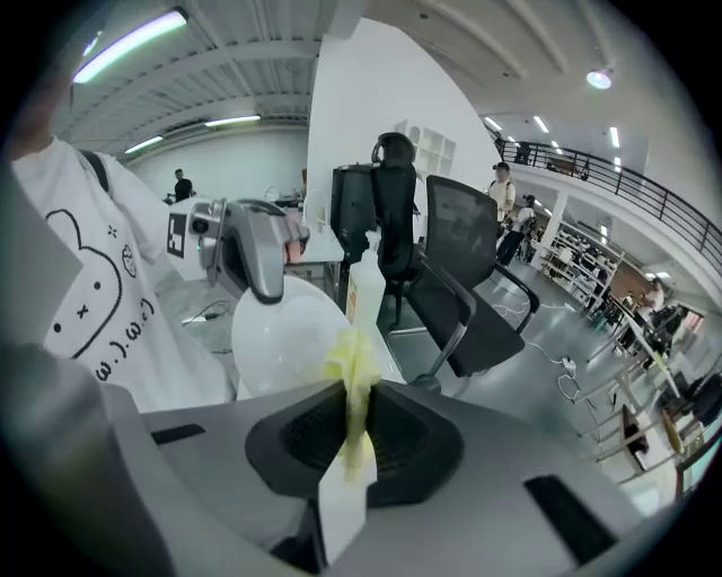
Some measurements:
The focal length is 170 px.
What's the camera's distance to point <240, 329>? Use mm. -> The depth is 103 millimetres.
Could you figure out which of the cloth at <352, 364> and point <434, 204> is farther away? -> The more distant is point <434, 204>.
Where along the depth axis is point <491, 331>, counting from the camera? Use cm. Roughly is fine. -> It's about 65 centimetres away.
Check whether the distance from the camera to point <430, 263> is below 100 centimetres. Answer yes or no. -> Yes
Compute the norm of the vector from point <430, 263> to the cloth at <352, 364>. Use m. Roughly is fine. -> Straight line: 0.60 metres.
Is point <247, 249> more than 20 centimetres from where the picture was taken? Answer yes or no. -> No
